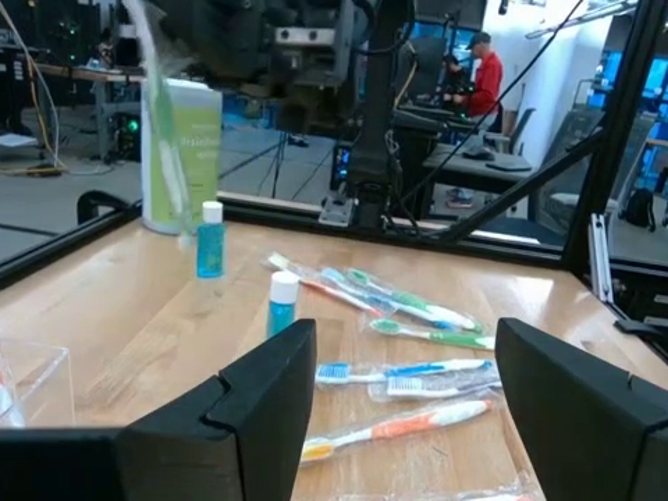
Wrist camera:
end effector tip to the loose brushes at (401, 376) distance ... 31 centimetres
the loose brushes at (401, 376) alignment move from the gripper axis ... right: 2 centimetres, then down: 19 centimetres
